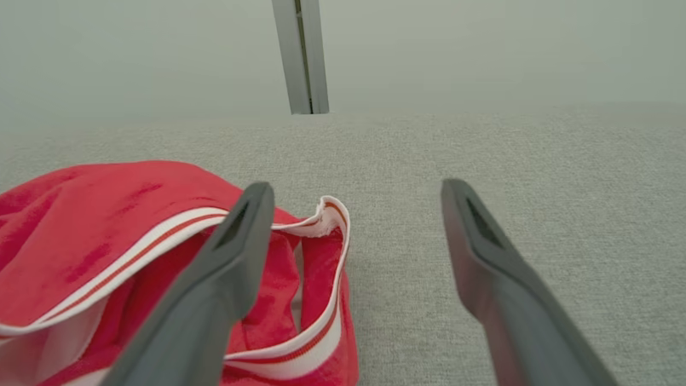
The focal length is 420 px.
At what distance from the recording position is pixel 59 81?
0.811 meters

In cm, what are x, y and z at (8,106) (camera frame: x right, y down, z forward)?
(-70.6, -18.2, 85.7)

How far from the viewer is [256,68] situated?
75.9 centimetres

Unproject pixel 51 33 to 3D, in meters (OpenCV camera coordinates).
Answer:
(-0.548, -0.299, 0.756)

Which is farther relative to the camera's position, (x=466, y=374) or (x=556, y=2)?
(x=556, y=2)

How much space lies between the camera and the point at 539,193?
0.316 m

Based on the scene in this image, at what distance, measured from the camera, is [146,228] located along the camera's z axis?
0.175 m

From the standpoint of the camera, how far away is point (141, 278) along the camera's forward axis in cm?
17.2

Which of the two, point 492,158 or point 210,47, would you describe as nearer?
point 492,158

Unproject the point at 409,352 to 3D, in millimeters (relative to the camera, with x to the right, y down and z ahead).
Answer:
(34, 80, 220)

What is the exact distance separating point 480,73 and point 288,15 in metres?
0.348

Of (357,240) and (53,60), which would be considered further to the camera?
(53,60)

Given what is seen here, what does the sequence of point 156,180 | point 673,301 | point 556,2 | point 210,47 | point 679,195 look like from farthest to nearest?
point 210,47 → point 556,2 → point 679,195 → point 673,301 → point 156,180

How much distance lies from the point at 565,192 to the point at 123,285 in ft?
0.970

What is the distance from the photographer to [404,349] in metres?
0.222

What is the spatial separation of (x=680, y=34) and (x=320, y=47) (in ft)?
1.933

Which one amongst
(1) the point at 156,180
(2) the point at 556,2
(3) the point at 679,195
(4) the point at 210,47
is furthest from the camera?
(4) the point at 210,47

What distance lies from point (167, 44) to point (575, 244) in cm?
73.5

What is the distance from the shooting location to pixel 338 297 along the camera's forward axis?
0.647 feet

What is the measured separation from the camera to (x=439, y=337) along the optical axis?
8.89 inches

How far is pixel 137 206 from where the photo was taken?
0.606ft

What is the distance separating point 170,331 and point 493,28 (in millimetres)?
731

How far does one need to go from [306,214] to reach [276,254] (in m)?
0.099
